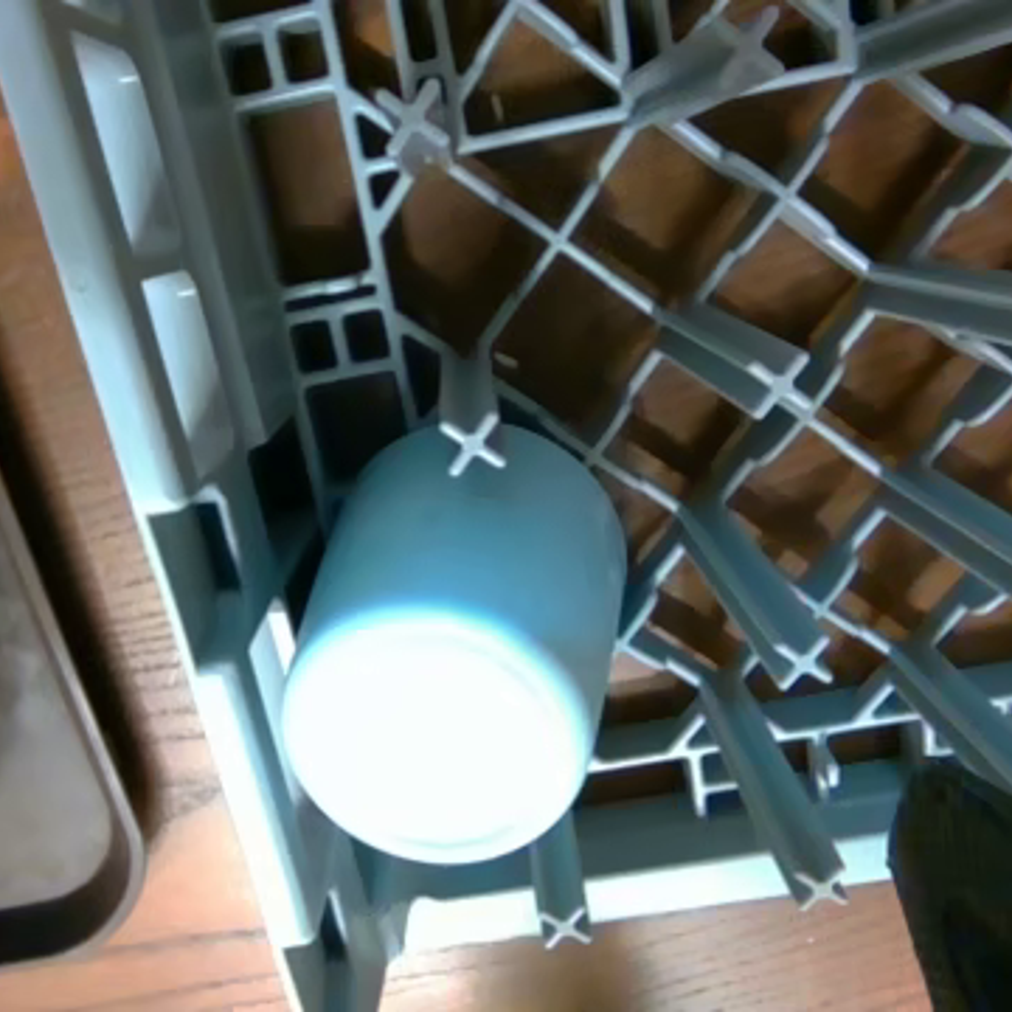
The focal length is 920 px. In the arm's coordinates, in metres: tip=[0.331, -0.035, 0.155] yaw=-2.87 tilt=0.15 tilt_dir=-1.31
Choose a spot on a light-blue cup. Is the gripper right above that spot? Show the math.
Light-blue cup: at (456, 645)
Spot straight below the gripper: (438, 607)
Gap right in the image ≈ 0.003 m
Gap up in the image ≈ -0.006 m
Image right, in the arm's axes = (cos(yaw), sin(yaw)) = (cos(-2.87), sin(-2.87)) = (-0.963, -0.268)
Image up, in the arm's axes = (-sin(yaw), cos(yaw)) = (0.268, -0.963)
Move = gap right * image right + gap up * image up = 0.003 * (-0.963, -0.268) + (-0.006) * (0.268, -0.963) = (-0.004, 0.005) m
Target = tip + move = (0.331, -0.035) + (-0.004, 0.005) = (0.327, -0.030) m
Distance to move = sqrt((-0.004)^2 + 0.005^2) = 0.006 m
Lined up (within 0.02 m)? 0.006 < 0.02, so yes
